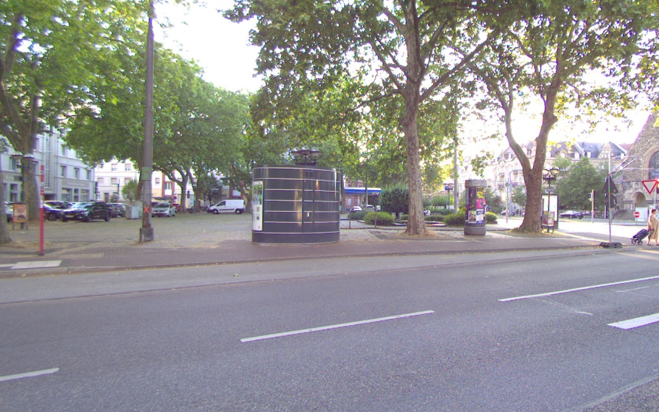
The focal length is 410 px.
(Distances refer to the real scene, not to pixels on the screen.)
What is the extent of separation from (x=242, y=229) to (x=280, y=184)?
6538 millimetres

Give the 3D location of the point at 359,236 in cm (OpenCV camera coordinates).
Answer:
(129, 126, 1747)

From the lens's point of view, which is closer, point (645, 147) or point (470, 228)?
point (470, 228)

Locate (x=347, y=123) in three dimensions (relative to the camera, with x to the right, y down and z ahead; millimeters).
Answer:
(1172, -5087, 26438)

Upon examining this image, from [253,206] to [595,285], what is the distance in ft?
35.5

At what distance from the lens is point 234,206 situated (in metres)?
56.8

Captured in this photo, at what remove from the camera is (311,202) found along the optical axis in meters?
14.8

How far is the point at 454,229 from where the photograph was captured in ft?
74.7

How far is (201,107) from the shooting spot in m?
41.3

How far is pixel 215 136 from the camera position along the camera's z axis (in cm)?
4383

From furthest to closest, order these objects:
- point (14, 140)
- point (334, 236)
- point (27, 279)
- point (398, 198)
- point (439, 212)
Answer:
point (398, 198) → point (439, 212) → point (14, 140) → point (334, 236) → point (27, 279)

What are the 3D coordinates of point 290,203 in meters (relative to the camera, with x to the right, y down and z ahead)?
(-1.36, -0.09, 14.63)

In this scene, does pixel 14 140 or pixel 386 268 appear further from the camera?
pixel 14 140

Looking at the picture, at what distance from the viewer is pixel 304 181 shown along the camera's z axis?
14.7m

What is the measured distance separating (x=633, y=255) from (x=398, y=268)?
819 cm

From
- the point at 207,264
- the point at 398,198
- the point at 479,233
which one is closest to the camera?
the point at 207,264

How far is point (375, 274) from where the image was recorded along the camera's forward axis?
973 cm

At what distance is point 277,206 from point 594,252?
36.7ft

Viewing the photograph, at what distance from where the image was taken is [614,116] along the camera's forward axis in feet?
78.7

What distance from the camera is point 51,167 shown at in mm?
61073

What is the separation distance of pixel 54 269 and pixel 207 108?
32.9 metres

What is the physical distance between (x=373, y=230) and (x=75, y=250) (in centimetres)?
1251

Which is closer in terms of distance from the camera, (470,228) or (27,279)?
(27,279)
